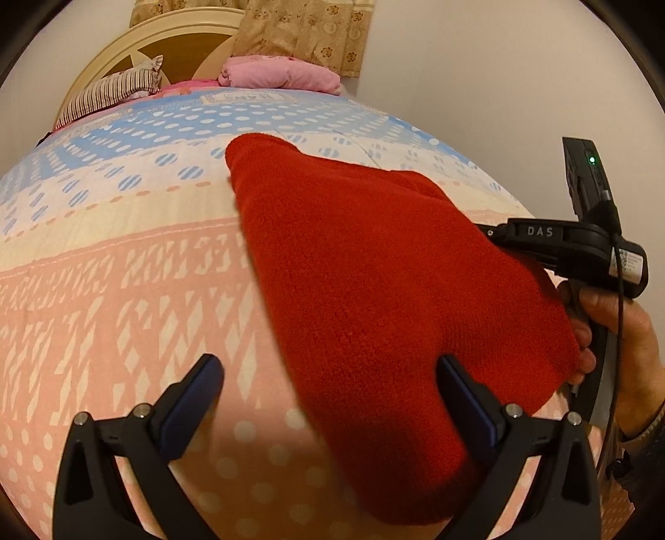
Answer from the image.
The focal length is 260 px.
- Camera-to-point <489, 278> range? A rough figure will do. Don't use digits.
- Five inches.
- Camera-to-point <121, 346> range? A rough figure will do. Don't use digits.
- Four inches.
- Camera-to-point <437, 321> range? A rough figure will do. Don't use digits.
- Five inches.
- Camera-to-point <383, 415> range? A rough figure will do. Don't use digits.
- Three inches.
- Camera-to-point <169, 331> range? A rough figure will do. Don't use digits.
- Five inches.
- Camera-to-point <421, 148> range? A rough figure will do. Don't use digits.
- Eighteen inches.
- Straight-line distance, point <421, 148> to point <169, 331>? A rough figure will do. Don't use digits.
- Twenty-two inches.
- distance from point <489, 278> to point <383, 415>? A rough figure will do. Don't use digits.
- Four inches.
